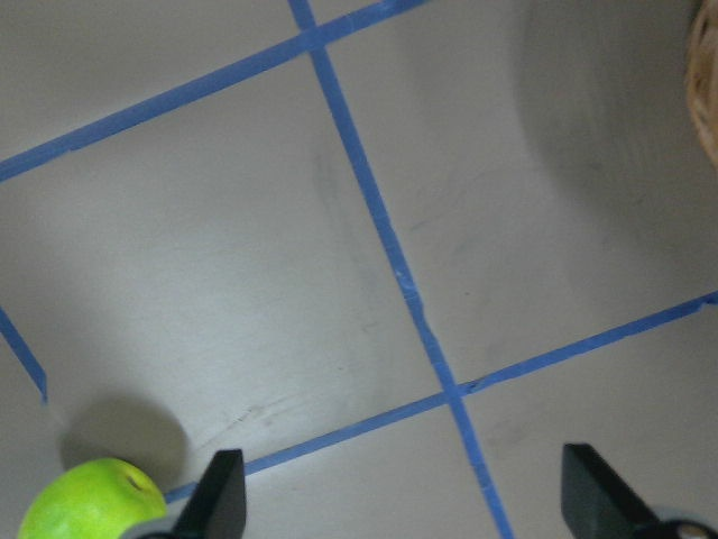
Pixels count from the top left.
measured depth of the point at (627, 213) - 317 mm
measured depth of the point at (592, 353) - 347 mm
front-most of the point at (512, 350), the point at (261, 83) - the point at (261, 83)
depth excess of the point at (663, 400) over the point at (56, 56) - 87 mm
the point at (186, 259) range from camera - 313 mm
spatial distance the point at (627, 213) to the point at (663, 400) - 141 mm
